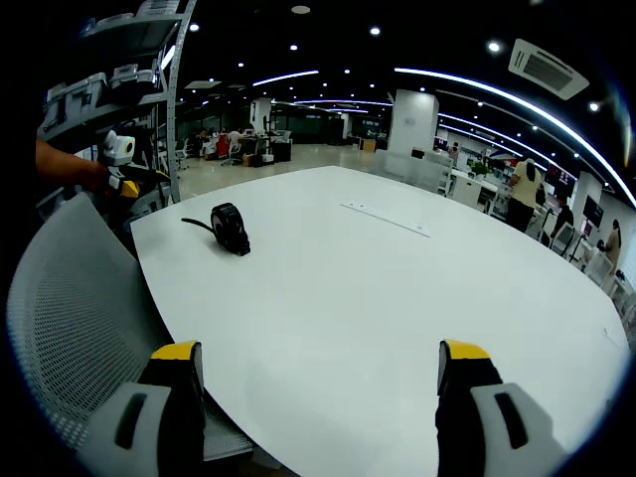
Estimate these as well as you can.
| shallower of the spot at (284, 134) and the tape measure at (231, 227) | The tape measure at (231, 227) |
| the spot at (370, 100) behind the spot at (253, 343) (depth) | 4.91 meters |
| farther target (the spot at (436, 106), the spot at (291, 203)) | The spot at (436, 106) |
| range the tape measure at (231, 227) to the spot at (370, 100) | 6.67 meters |
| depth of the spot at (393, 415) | 0.16 meters |
